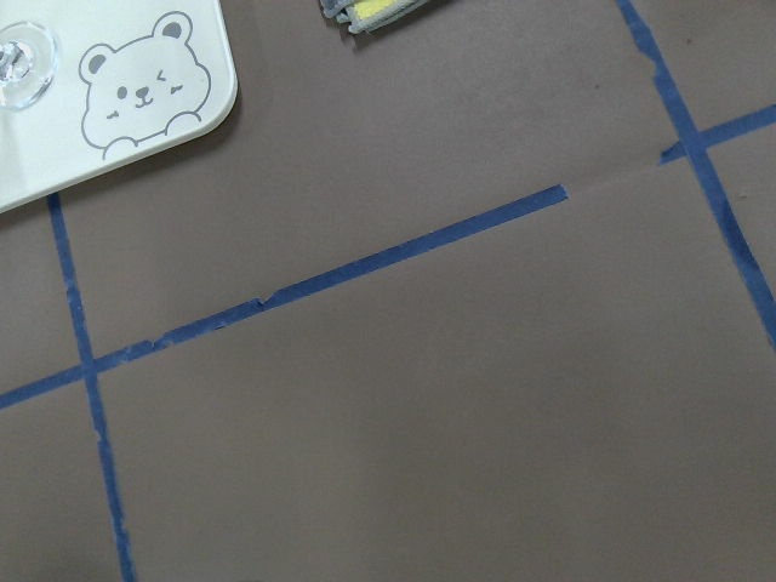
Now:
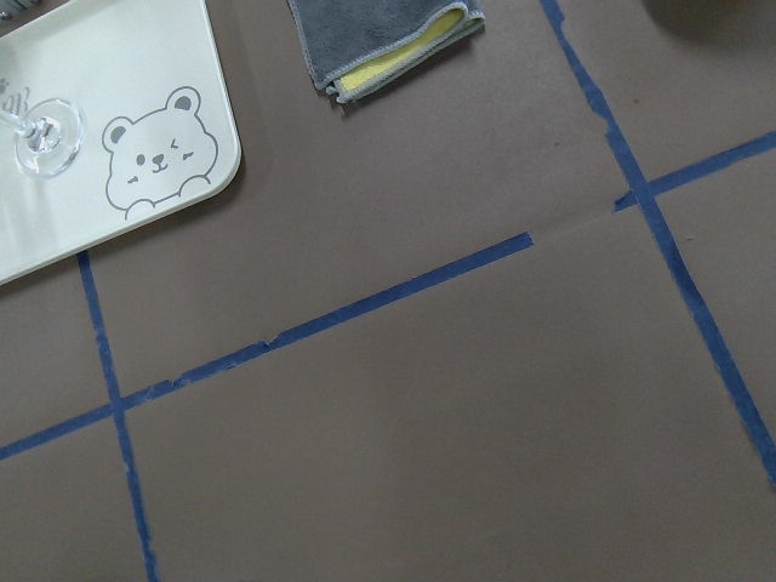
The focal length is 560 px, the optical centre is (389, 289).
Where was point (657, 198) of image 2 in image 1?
[709, 150]
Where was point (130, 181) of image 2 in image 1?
[109, 116]
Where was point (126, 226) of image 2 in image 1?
[104, 166]
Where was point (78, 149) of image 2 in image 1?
[50, 80]
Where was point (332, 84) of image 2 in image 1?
[344, 11]
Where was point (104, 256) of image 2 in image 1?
[78, 199]
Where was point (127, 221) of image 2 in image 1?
[106, 161]
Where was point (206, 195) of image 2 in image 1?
[196, 134]
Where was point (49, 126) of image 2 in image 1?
[19, 52]
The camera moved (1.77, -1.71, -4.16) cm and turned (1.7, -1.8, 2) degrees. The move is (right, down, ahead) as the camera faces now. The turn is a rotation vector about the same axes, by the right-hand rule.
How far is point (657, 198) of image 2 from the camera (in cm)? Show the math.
Match in image 1: (709, 150)
Lens distortion: small
Corrected for the turn = (709, 150) rotated by (-1.7, 1.8, -2) degrees = (725, 154)
Shift in x = 725 - 657 = 68 px
Pixels from centre = 725 - 389 = 336 px
Depth = (focal length · move right - pixels from centre · move ahead) / shift = (560 · 1.77 - 336 · (-4.16)) / 68 = (991.2 - (-1397.76)) / 68 = 2388.96 / 68 = 35.1 cm
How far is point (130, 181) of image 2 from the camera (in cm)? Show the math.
Match in image 1: (109, 116)
Lens distortion: small
Corrected for the turn = (109, 116) rotated by (-1.7, 1.8, -2) degrees = (127, 146)
Shift in y = 146 - 181 = -35 px
Pixels from centre = 146 - 289 = -143 px
Depth = (focal length · move down - pixels from centre · move ahead) / shift = (560 · (-1.71) - (-143) · (-4.16)) / (-35) = (-957.6 - 594.88) / (-35) = -1552.48 / (-35) = 44.4 cm
